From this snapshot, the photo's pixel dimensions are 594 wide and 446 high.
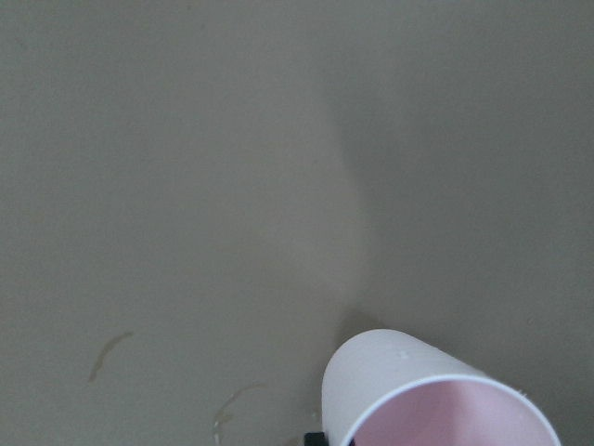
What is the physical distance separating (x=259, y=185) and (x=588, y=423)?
0.209 meters

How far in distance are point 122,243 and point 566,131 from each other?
21.8 cm

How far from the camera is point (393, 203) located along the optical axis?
20.5 centimetres

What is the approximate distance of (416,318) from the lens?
0.211 meters

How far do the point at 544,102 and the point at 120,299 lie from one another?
0.726 ft

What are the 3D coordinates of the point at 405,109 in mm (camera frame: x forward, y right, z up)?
(202, 50, 54)

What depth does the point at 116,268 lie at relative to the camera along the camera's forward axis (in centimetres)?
20.1

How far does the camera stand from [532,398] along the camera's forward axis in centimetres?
21.9

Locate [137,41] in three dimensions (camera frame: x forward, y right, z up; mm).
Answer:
(192, -71, 82)

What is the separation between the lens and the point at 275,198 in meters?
0.202

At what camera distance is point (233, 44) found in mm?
195

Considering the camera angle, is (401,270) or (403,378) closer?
(403,378)

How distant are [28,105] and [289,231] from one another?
130 mm

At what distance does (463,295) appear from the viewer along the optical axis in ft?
0.694

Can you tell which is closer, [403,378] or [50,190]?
[403,378]

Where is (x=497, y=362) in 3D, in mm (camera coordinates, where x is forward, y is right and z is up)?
(216, 100, -69)

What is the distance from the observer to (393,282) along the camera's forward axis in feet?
0.686

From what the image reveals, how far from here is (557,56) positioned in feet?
0.667

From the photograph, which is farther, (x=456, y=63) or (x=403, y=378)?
(x=456, y=63)

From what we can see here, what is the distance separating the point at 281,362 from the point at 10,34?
19.3cm

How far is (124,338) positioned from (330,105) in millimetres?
146
